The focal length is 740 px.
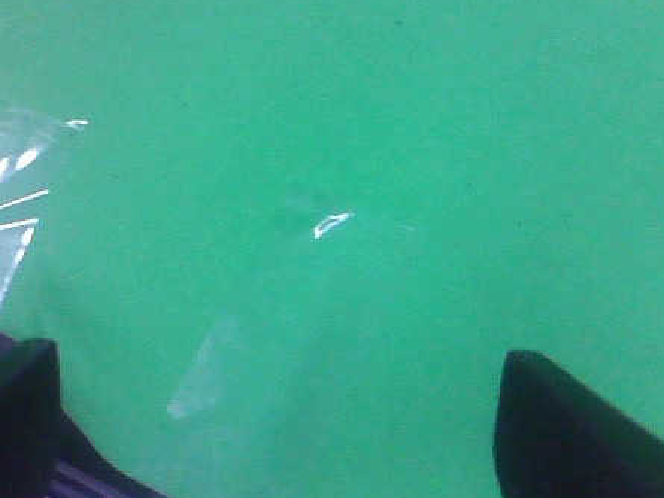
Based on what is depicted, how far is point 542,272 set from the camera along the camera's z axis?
300mm

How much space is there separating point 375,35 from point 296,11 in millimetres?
34

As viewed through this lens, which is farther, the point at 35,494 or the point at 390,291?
the point at 390,291

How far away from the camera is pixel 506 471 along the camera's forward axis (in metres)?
0.126

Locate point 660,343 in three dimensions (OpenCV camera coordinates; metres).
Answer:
(0.126, 0.036, 0.302)

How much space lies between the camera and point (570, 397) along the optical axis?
11.0cm

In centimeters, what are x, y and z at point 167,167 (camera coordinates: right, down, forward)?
(-6.6, -3.3, 29.6)

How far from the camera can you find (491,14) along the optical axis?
0.310m

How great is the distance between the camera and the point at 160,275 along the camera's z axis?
0.964 ft

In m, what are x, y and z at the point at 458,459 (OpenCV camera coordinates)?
(0.047, 0.079, 0.289)

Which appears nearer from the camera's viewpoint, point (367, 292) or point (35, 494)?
point (35, 494)

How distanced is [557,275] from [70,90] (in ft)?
0.679

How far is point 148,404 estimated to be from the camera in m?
0.290

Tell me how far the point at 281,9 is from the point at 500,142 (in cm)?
10.5

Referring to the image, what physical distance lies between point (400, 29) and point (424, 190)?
68mm

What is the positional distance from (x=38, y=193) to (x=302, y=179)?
0.106 meters

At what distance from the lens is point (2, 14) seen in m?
0.291

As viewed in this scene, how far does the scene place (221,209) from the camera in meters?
0.296

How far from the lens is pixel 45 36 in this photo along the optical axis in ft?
0.958

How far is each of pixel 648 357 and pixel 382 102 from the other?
0.467 feet
